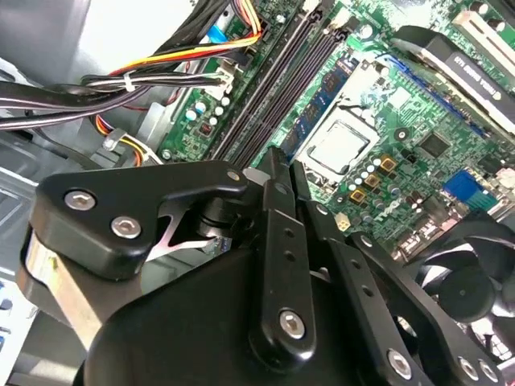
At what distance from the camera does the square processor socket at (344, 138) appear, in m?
Approximately 0.251 metres.
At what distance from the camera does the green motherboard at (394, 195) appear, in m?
Approximately 0.279 metres.
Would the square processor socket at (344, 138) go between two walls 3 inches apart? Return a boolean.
true
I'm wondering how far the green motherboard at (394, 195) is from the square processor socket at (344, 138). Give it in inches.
Approximately 2.9 inches.
